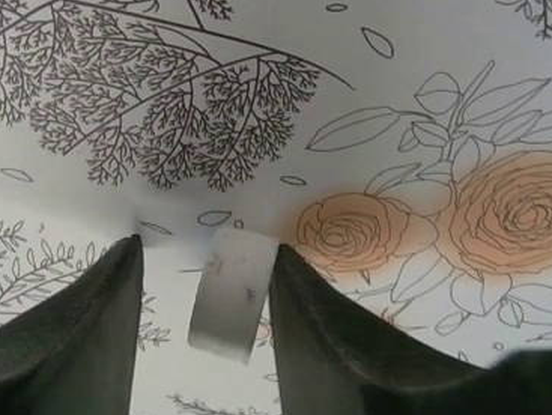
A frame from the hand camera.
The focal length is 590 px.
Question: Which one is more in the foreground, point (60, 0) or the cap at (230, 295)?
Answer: Point (60, 0)

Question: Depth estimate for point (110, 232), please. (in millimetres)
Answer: 149 mm

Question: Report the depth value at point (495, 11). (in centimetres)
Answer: 11.5 cm

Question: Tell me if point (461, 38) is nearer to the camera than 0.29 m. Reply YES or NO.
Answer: YES

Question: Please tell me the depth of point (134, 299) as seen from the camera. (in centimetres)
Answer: 12.9 cm

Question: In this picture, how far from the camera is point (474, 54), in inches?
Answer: 4.8 in

